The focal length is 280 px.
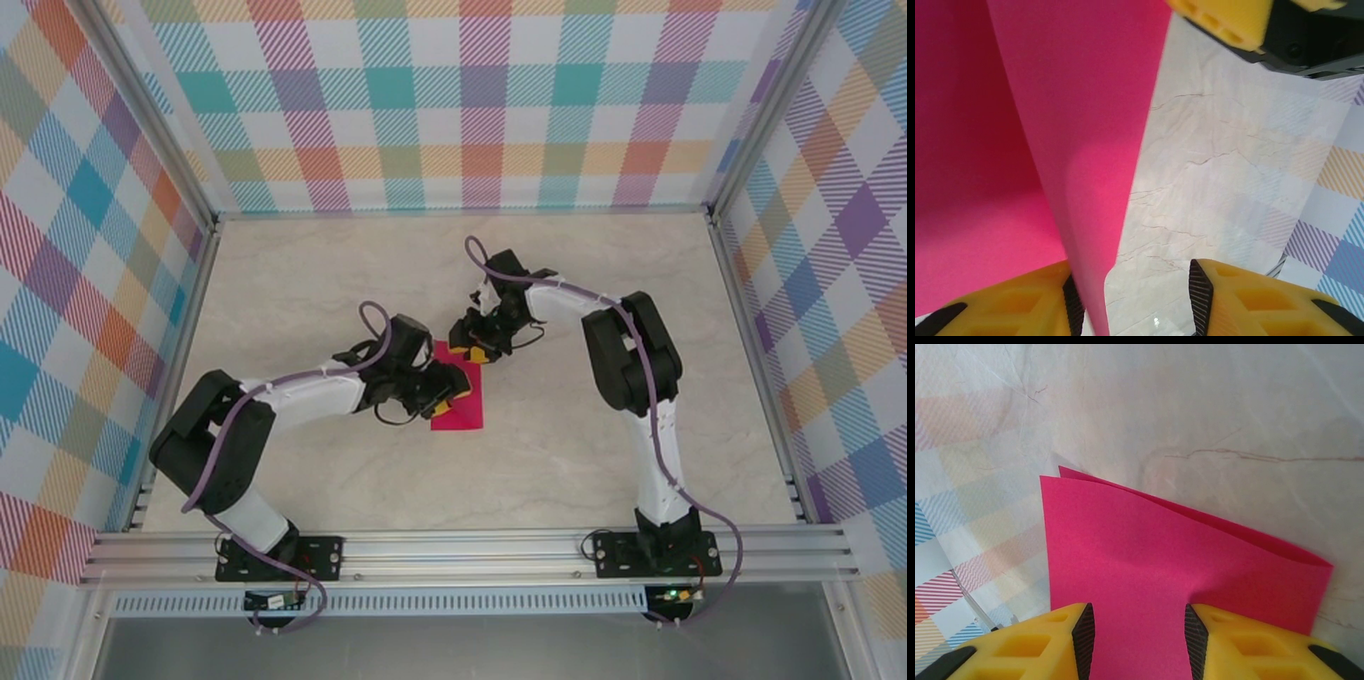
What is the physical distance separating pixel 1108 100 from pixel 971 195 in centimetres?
6.2

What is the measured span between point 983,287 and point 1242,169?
0.730ft

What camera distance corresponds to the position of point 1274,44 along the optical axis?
106mm

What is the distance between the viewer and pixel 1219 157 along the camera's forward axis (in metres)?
0.22

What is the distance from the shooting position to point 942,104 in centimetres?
8.1

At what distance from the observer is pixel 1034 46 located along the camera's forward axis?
0.08 m

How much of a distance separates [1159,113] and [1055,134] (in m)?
0.07

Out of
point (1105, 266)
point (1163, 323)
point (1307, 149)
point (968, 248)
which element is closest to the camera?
point (968, 248)

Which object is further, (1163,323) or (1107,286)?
(1163,323)

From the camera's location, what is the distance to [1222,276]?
2.96 inches

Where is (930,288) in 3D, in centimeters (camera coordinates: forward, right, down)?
(9.9, -7.4, 4.3)

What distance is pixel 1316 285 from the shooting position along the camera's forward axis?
591 millimetres

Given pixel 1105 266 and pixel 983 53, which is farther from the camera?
pixel 1105 266

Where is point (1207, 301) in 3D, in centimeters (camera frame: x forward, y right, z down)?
(7.3, 1.9, 3.6)

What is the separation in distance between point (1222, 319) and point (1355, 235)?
2.101 ft

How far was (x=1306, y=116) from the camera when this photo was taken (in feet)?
1.09

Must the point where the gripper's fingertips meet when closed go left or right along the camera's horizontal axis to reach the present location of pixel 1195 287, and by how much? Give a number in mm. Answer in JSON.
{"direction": "right", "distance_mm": 18}

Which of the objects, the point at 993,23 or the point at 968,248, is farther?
the point at 968,248

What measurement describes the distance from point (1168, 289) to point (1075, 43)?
220 mm

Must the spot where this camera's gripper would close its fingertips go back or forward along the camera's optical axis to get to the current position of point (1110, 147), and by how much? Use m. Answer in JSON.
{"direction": "forward", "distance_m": 0.028}

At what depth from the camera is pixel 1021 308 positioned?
0.234 ft

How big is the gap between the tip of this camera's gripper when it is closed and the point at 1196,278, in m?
0.02

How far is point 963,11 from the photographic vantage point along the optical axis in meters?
0.08

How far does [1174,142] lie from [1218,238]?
0.16 meters

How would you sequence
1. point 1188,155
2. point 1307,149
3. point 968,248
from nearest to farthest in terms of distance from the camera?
point 968,248
point 1188,155
point 1307,149

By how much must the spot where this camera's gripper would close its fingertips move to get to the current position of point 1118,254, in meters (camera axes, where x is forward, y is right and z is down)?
(0.077, -0.012, 0.018)

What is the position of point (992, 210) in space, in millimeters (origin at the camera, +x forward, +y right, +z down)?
(104, -55, 16)
